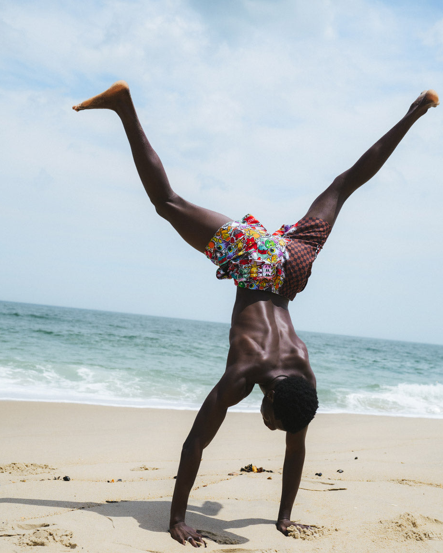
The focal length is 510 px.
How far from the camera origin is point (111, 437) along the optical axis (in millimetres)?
6505

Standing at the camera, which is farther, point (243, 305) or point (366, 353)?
point (366, 353)

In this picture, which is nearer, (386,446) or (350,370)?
(386,446)

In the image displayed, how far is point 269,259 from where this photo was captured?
361 centimetres

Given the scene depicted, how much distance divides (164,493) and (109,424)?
324 centimetres

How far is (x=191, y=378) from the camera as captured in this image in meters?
13.5

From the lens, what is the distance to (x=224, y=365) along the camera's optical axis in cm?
1769

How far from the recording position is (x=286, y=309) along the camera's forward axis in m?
3.74

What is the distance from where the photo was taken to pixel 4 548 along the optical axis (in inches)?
109

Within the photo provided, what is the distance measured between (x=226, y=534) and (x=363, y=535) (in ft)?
2.95

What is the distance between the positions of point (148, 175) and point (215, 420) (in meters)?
1.82

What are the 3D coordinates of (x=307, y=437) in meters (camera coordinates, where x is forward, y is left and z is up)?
(7.22, -1.22, -2.29)

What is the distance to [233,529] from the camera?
3.42 meters

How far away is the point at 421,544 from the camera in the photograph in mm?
3216

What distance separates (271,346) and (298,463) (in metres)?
0.91

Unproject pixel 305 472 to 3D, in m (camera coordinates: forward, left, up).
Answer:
(5.11, -0.84, -1.97)

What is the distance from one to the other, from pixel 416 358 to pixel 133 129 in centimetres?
3651

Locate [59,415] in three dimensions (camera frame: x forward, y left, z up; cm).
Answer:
(757, 243, -210)

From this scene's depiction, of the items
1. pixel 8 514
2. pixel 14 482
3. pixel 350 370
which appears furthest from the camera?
pixel 350 370

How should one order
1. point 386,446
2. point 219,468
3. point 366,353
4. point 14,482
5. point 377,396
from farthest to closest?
point 366,353 > point 377,396 > point 386,446 > point 219,468 > point 14,482

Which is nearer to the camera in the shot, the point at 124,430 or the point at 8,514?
the point at 8,514

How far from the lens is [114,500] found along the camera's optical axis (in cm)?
386

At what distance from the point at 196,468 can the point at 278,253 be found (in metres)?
1.56
